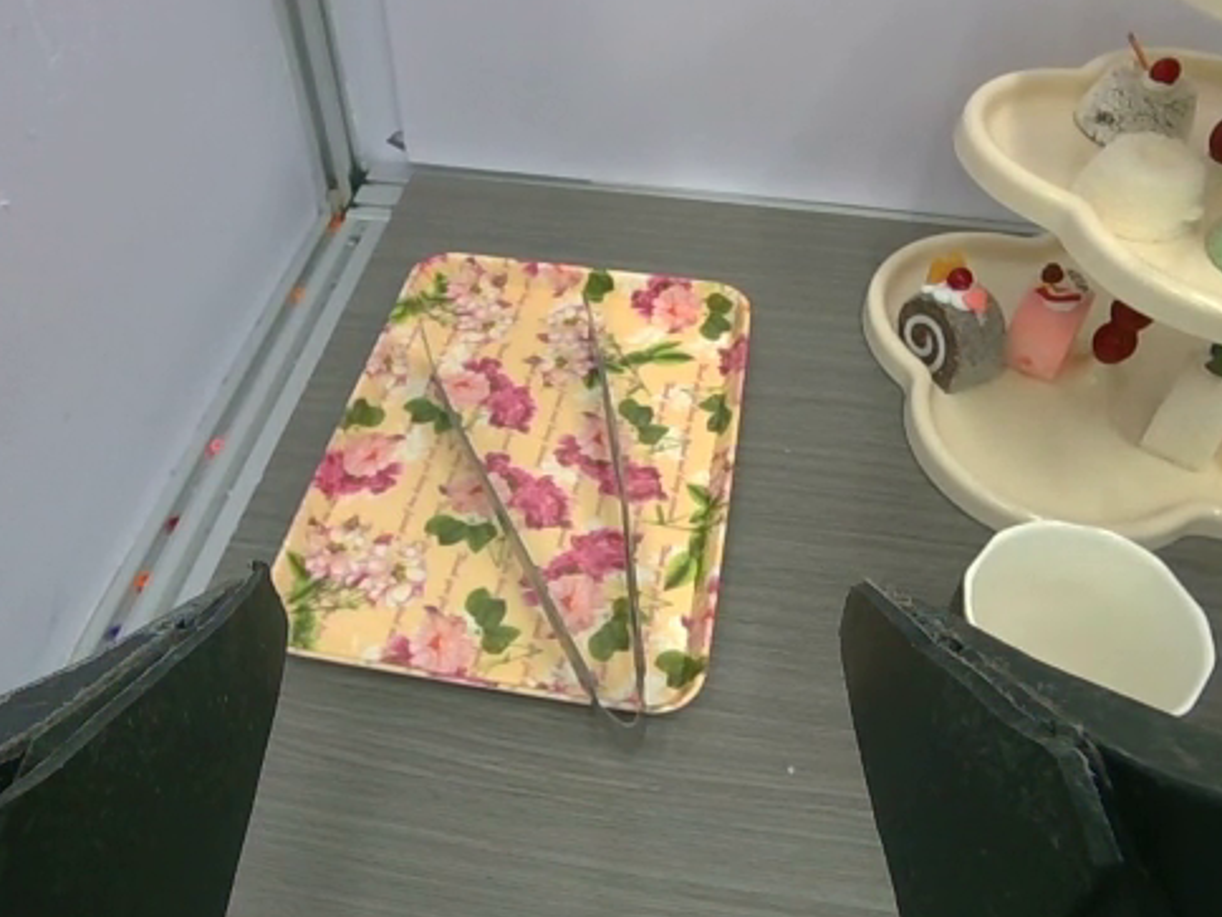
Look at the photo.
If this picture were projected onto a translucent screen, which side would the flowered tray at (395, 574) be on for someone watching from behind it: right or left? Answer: right
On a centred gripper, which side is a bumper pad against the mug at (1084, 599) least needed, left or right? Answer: left
